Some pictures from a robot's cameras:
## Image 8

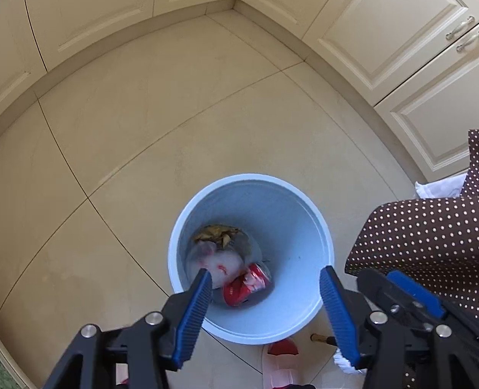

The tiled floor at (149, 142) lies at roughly 58.9 cm from the camera.
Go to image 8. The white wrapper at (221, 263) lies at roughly 46.5 cm from the camera.
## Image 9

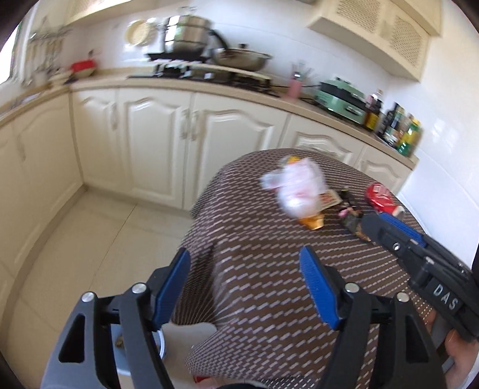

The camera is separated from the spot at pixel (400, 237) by 8.8 cm.
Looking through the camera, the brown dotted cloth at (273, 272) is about 18.8 cm away.
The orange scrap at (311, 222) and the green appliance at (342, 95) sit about 82.5 cm from each other.
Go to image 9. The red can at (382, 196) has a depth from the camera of 31.4 cm.
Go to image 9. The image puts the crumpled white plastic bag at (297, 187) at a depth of 26.5 cm.
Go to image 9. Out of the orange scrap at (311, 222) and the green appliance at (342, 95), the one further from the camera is the green appliance.
